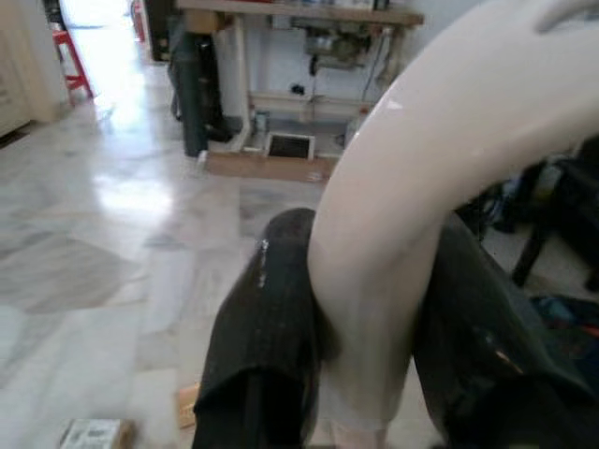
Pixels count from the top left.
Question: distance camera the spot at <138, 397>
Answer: around 87.6 cm

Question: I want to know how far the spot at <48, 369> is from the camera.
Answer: around 91.6 cm

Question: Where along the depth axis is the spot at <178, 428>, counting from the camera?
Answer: around 82.5 cm

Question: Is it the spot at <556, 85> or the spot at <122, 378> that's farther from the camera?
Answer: the spot at <122, 378>

